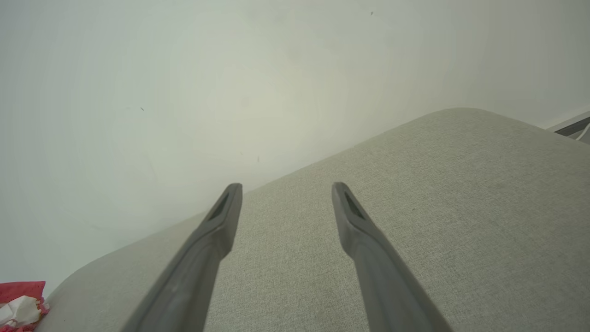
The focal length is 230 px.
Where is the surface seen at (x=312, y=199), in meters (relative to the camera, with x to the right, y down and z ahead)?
(0.027, 0.053, 0.349)

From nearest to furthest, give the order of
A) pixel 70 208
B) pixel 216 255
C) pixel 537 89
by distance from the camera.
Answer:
pixel 216 255 < pixel 537 89 < pixel 70 208

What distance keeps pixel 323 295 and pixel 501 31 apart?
2.216 ft

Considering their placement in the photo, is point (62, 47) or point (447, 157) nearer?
point (447, 157)

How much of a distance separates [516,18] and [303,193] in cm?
62.6

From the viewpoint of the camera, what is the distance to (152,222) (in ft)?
2.230

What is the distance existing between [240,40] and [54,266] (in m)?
0.992

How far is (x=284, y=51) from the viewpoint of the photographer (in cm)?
49.2

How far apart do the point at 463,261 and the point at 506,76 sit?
1.938 feet

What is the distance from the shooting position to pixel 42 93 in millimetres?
497

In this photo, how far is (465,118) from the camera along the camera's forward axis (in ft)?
1.260

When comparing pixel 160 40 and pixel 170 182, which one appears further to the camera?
pixel 170 182

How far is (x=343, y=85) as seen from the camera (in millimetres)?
530

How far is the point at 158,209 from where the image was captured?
0.658 meters

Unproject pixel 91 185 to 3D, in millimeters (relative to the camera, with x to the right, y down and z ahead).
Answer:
(-566, 55, 611)

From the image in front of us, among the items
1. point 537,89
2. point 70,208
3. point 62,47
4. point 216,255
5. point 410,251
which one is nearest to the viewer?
point 216,255

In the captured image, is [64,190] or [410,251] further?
[64,190]

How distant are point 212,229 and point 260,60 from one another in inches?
19.27

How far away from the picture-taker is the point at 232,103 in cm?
53.4

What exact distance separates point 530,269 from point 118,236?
0.922 metres

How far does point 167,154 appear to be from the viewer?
582 millimetres

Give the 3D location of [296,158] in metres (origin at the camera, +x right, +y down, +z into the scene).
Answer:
(0.004, -0.018, 0.611)

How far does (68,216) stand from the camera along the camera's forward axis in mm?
655
